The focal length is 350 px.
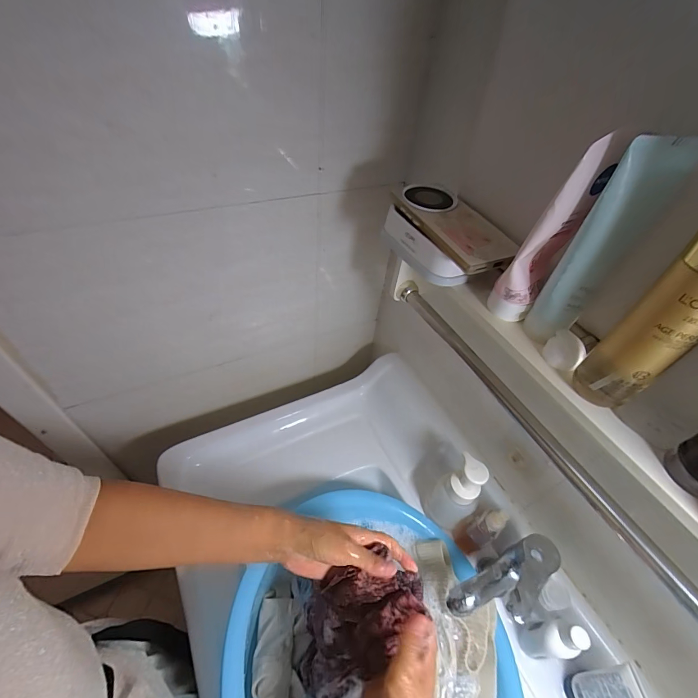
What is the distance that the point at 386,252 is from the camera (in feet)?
2.11

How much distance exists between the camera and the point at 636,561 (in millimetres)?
421

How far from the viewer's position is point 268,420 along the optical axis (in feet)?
2.19

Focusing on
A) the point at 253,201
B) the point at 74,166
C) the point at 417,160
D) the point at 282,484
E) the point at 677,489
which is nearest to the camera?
the point at 677,489

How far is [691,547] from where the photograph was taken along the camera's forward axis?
1.806ft

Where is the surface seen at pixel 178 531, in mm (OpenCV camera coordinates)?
(-165, 176, 336)

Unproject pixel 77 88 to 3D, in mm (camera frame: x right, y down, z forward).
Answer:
(-254, -243, 327)

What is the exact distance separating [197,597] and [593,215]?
0.62 metres

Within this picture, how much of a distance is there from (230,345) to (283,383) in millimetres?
188

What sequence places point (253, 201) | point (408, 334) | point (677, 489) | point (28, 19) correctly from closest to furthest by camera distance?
point (677, 489) → point (28, 19) → point (253, 201) → point (408, 334)

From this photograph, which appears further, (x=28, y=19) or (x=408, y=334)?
(x=408, y=334)

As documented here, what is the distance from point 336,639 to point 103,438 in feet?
1.79

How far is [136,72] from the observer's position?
0.33 metres

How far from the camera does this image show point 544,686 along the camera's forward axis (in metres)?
0.47

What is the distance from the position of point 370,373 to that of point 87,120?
1.823ft

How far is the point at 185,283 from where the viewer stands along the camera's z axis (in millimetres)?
508

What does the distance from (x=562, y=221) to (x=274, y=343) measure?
53.4cm

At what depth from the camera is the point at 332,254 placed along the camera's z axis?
0.60 m

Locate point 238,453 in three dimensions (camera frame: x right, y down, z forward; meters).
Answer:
(-0.197, 0.188, 0.626)

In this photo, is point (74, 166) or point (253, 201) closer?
point (74, 166)

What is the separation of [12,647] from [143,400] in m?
0.50

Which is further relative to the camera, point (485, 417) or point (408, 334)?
point (408, 334)

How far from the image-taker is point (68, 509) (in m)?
0.30
